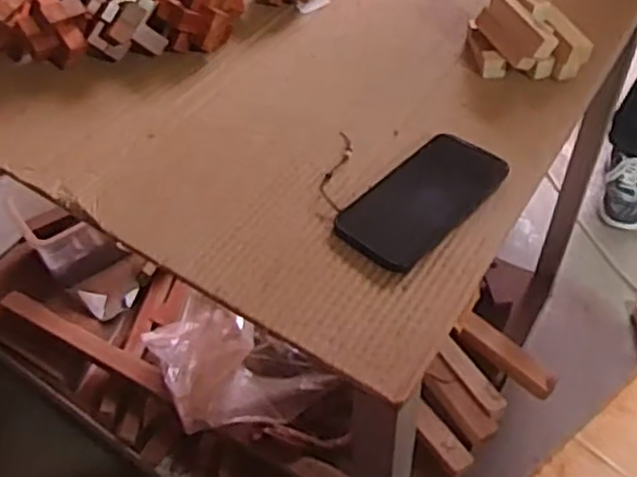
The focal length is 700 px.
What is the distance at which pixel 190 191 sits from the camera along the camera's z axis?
2.043ft

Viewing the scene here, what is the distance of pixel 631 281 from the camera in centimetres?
155.7

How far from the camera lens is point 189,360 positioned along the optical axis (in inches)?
46.66

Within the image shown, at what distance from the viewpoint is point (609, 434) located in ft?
2.38

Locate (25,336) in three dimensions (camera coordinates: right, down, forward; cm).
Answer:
(-52.0, 17.0, 123.8)

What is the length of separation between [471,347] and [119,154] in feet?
2.61

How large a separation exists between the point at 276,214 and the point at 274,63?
235 mm

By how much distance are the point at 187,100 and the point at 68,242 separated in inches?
26.22

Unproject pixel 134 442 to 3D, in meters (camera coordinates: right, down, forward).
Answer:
(-0.302, 0.326, 1.176)

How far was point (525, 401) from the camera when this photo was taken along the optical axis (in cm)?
137.8

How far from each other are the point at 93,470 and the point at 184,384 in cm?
35.4

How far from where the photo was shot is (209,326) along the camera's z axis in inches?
47.61

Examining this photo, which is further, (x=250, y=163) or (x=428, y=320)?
(x=250, y=163)

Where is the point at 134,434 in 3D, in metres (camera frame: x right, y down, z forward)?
(-0.304, 0.315, 1.178)

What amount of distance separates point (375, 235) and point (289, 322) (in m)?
0.11

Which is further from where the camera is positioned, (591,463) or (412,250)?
(591,463)

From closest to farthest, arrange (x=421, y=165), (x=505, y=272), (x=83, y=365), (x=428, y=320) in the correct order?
1. (x=428, y=320)
2. (x=421, y=165)
3. (x=83, y=365)
4. (x=505, y=272)

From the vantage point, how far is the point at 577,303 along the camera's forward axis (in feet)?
5.03

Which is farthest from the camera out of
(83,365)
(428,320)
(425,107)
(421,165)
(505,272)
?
(505,272)

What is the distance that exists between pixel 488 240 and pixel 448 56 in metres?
0.27

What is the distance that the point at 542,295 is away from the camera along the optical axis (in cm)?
135.0

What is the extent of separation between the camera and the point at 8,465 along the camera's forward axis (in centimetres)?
134.9

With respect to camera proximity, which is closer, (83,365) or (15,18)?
(15,18)
